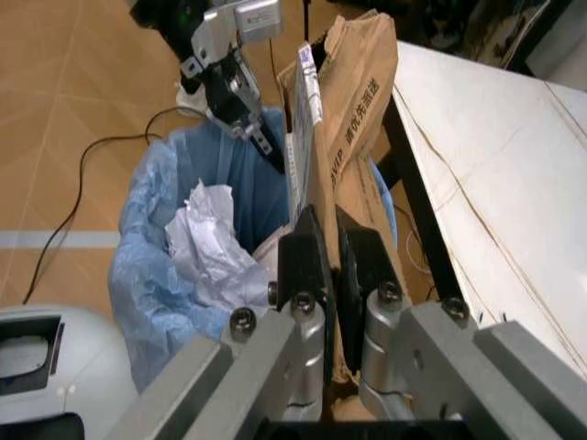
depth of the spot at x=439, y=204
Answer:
357 millimetres
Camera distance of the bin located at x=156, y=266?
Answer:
211 millimetres
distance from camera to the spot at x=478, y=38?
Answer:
2106 millimetres
